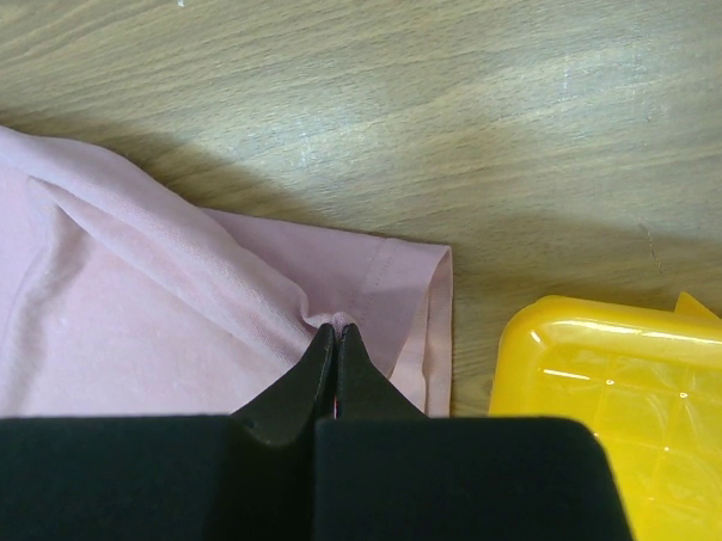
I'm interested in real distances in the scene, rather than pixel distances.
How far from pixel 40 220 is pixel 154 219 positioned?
84 millimetres

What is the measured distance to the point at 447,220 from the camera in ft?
0.640

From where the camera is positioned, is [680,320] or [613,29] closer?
[680,320]

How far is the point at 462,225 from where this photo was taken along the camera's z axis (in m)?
0.194

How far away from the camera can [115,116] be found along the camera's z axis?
0.728ft

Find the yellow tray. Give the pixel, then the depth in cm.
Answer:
(617, 366), 19.0 cm

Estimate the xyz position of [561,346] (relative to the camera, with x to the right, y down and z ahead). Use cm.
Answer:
(5.8, 2.2, 13.6)

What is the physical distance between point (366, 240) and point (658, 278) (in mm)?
116

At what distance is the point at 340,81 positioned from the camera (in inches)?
7.55

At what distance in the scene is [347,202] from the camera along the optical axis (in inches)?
8.02

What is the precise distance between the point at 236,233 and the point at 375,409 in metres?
0.159

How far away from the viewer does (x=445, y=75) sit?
18.1cm

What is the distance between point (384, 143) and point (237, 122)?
67 millimetres

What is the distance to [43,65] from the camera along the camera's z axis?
225 millimetres

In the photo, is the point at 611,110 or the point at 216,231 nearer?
the point at 611,110

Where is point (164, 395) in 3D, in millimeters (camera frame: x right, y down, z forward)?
(-111, 71, 263)

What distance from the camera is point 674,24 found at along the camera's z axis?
6.25 inches
